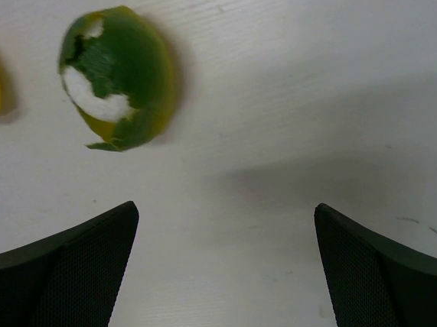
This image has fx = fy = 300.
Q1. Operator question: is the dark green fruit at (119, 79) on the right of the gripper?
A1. no

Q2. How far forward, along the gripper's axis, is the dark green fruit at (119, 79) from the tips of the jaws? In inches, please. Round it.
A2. 2 in

